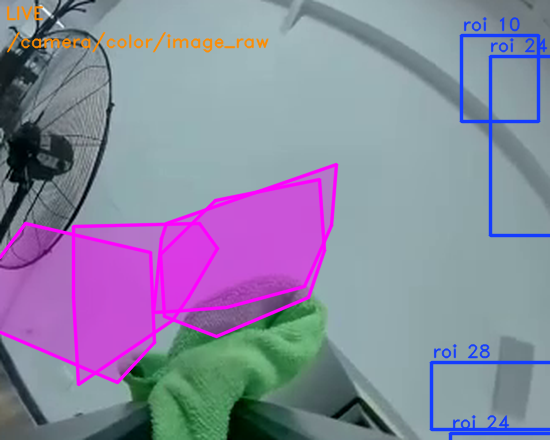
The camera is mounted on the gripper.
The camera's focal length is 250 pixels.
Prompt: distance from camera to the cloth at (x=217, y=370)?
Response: Approx. 8.1 centimeters.

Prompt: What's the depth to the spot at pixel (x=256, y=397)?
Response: Approx. 8.8 centimeters.

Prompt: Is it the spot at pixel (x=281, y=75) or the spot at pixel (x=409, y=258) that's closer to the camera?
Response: The spot at pixel (x=409, y=258).

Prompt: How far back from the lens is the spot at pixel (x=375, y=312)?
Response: Approx. 69.9 centimeters.

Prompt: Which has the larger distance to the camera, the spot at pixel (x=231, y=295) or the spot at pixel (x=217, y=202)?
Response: The spot at pixel (x=217, y=202).

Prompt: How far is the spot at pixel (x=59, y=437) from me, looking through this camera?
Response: Approx. 3.6 centimeters.

